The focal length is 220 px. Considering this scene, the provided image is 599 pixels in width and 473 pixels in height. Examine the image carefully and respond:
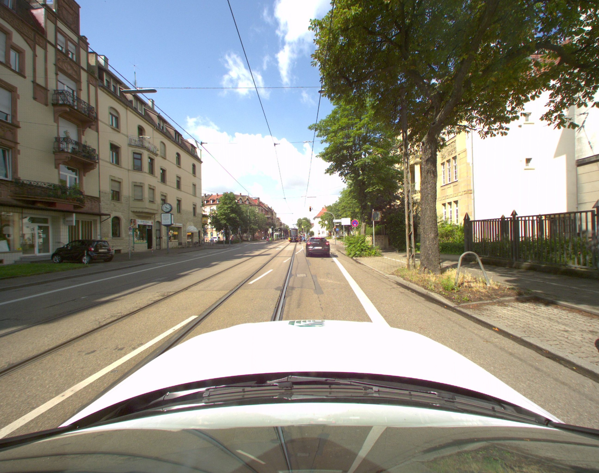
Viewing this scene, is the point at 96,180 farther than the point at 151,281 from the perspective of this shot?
Yes

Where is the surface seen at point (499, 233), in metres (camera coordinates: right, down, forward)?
(8.40, -0.07, 9.60)

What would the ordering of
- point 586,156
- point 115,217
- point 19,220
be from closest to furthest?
point 586,156 < point 19,220 < point 115,217

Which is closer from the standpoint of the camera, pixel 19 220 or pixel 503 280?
pixel 503 280

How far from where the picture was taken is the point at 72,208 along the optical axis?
54.2 feet

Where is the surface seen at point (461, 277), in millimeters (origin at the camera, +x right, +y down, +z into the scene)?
(4943, 1298, 7028)

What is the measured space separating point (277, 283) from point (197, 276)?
3724 mm

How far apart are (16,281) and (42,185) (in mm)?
10668

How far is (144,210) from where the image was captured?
948 inches

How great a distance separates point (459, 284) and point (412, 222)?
312 centimetres

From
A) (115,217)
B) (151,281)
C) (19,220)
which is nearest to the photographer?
(151,281)

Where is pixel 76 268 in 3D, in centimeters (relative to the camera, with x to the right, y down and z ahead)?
(-1221, 176, 1203)

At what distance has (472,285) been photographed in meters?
5.93

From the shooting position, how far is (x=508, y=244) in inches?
366

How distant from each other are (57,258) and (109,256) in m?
2.58

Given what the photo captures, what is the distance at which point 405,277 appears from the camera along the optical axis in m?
7.65

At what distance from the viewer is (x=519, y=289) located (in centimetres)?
554

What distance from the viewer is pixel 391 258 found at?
14451 millimetres

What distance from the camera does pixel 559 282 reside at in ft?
20.4

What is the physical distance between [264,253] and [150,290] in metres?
14.6

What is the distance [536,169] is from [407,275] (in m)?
21.0

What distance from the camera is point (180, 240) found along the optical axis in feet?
110

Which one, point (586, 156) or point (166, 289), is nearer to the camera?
point (166, 289)
